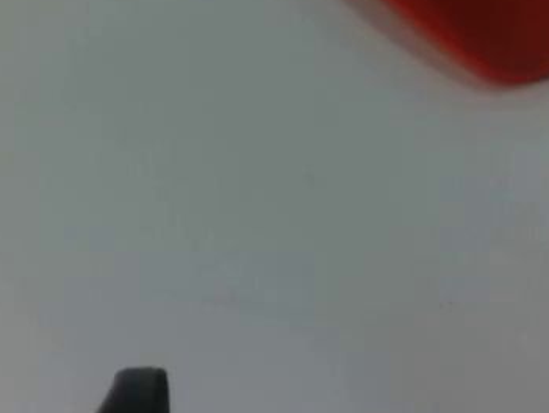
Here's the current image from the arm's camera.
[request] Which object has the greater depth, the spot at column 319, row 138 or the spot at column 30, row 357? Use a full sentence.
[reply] Of the spot at column 319, row 138 and the spot at column 30, row 357, the one with the larger depth is the spot at column 319, row 138.
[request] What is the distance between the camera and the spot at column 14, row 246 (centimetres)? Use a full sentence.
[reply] In camera coordinates, the spot at column 14, row 246 has a depth of 47.1 centimeters.
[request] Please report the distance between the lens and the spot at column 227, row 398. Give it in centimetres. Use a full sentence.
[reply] The spot at column 227, row 398 sits 42.7 centimeters from the camera.
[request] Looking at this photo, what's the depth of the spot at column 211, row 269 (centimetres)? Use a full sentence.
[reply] Along the camera's viewing axis, the spot at column 211, row 269 is 46.8 centimeters out.
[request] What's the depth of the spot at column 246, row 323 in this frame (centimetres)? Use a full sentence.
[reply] From the lens, the spot at column 246, row 323 is about 45.1 centimeters away.
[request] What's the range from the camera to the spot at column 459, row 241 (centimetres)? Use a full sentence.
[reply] The spot at column 459, row 241 is at a depth of 48.7 centimeters.
